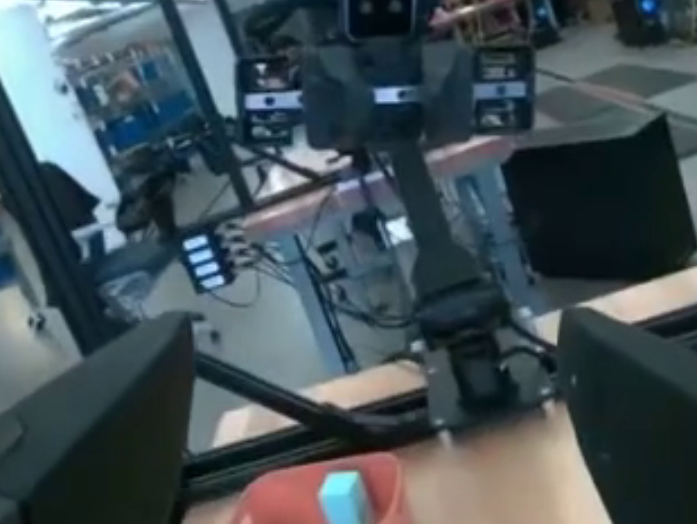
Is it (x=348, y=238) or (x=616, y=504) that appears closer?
(x=616, y=504)

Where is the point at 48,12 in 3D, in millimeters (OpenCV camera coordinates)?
(-1995, -1654, 4657)

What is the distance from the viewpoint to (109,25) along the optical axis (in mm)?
4837

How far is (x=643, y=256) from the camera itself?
253.3cm

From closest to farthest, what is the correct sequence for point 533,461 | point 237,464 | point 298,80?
point 298,80 < point 533,461 < point 237,464

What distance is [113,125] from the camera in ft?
16.107

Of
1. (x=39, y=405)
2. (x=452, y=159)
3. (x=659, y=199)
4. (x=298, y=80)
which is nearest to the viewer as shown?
(x=39, y=405)

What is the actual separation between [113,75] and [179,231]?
321.4 centimetres

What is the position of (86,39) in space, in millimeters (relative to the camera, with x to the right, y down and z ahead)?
(-1771, -1501, 4766)

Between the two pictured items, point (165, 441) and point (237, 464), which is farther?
point (237, 464)

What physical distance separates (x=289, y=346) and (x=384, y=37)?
2.632 metres

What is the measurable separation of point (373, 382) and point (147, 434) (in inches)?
32.15

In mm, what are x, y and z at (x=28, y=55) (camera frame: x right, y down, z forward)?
(-2100, -1351, 4605)

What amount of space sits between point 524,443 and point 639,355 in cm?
63.9

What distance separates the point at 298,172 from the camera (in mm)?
2211

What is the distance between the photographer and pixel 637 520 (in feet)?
0.294

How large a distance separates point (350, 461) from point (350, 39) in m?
0.374

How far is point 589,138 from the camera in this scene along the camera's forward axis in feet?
8.294

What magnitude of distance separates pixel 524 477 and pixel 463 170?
1.331 meters

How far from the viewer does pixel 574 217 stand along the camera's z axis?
2.643m

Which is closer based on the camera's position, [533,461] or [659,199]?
[533,461]

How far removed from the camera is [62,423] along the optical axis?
0.228 ft

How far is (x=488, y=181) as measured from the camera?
2093mm
